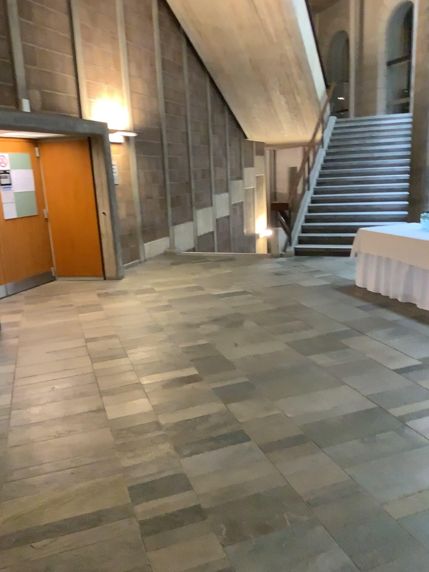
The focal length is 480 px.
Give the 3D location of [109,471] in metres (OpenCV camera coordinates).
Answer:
(-0.56, 1.00, 2.54)

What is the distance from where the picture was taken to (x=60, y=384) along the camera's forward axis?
3.62 meters

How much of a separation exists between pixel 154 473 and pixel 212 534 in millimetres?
536

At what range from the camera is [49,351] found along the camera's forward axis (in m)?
4.32

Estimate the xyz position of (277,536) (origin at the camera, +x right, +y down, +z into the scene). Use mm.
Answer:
(264, 1078, 2041)

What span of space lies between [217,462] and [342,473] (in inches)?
25.7

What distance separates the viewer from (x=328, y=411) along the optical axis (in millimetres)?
3041

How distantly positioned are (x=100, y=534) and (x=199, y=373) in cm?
171

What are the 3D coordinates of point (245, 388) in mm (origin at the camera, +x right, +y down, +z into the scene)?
(218, 750, 3422)

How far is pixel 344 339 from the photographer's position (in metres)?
4.30

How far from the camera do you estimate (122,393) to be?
3.43 m

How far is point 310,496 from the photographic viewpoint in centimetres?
228

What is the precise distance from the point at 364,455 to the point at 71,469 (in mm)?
1576

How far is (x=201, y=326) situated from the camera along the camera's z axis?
484cm

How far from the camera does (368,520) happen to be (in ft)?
6.91

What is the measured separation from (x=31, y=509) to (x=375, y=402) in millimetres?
2130

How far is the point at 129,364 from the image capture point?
3945mm
